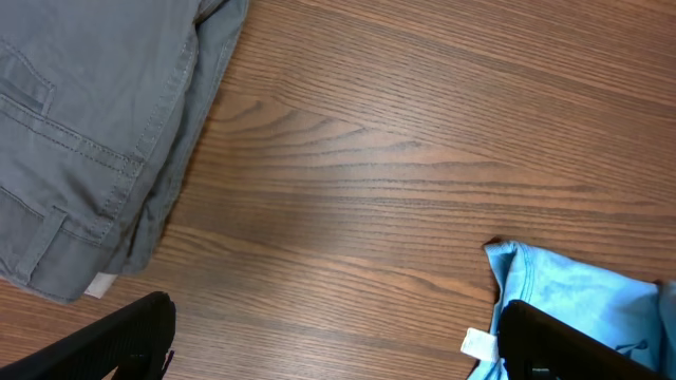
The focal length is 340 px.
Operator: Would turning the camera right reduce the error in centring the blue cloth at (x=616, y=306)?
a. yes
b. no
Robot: a.
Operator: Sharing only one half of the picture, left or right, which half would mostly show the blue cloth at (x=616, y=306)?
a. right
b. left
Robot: a.
